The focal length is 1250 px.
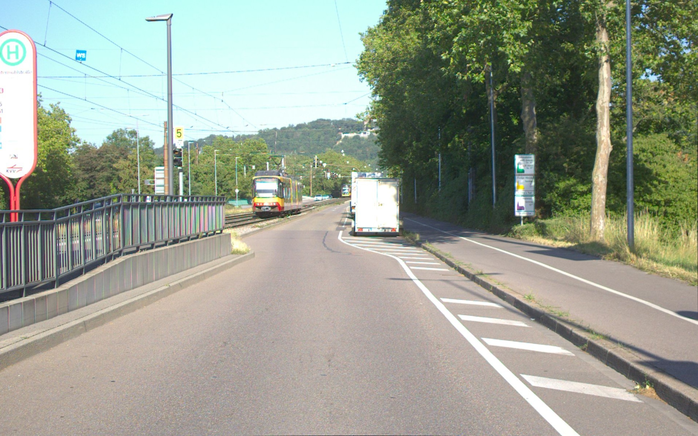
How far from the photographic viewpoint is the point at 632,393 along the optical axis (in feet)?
33.6

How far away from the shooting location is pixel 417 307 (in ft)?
60.6

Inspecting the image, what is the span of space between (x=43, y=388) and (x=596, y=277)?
1575 cm

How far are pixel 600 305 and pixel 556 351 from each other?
4692 millimetres

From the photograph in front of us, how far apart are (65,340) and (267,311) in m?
4.67

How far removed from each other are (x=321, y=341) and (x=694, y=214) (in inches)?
1322

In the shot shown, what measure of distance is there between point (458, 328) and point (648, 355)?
4.06 metres

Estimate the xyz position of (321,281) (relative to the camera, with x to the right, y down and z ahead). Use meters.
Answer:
(-0.48, 1.30, 24.10)

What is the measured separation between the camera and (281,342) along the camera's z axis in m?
13.6

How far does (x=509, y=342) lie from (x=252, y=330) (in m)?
3.13

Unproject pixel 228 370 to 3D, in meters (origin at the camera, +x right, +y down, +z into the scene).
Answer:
(-1.08, 1.42, 11.35)

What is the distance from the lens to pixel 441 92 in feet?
198

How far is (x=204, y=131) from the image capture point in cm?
3644

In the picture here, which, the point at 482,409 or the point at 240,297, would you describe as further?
the point at 240,297

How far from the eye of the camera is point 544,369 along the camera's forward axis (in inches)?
463

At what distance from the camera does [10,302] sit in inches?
517

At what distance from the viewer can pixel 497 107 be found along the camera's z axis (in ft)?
216

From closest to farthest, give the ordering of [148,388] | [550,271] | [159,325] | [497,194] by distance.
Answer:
1. [148,388]
2. [159,325]
3. [550,271]
4. [497,194]

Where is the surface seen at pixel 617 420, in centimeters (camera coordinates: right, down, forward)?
(193, 147, 891)

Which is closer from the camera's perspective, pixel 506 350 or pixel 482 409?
pixel 482 409

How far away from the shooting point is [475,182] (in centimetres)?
7287

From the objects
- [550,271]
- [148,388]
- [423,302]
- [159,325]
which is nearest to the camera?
[148,388]

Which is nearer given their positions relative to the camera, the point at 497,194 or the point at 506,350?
the point at 506,350
